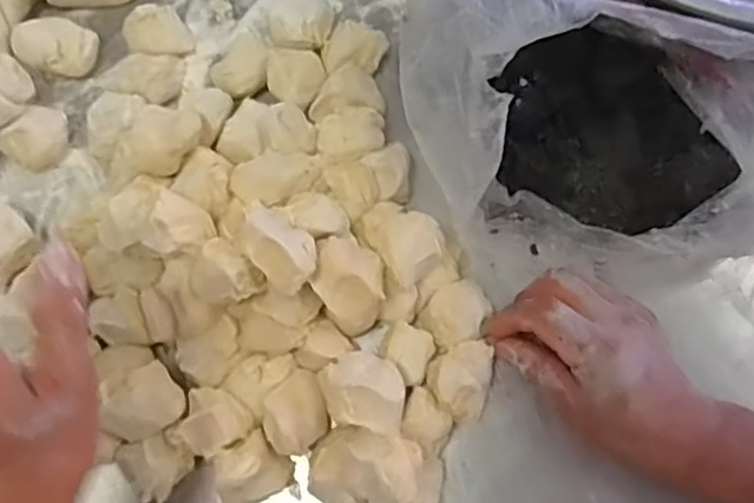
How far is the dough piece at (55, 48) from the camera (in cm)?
51.5
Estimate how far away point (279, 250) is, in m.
0.406
